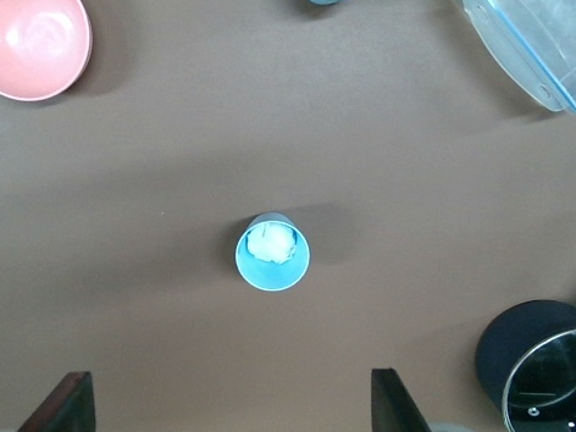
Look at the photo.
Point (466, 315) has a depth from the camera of 61cm.
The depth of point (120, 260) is 57cm.
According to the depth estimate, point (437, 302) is 61cm from the camera.
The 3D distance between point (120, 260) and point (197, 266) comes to 9cm.
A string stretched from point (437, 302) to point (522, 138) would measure 22cm.
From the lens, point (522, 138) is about 56cm away.
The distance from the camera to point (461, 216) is 58cm.
